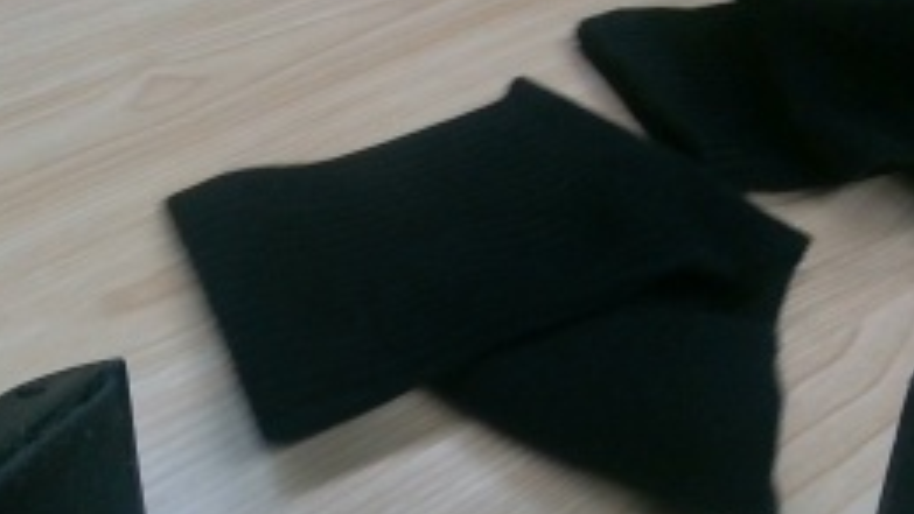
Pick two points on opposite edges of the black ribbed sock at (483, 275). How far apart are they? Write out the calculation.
Physical size ~ 13.9 cm
Opposite edges: (177, 223), (770, 324)
Apparent size = sqrt((770 - 177)**2 + (324 - 223)**2) = 602 px
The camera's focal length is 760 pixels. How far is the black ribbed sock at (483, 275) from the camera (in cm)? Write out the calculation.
Distance = focal length * physical size / apparent size = 760 * 13.9 / 602 = 17.5 cm
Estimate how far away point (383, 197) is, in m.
0.184
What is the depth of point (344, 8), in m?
0.224
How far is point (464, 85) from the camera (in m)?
0.212
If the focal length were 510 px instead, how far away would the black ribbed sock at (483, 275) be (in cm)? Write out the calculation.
Distance = focal length * physical size / apparent size = 510 * 13.9 / 602 = 11.8 cm
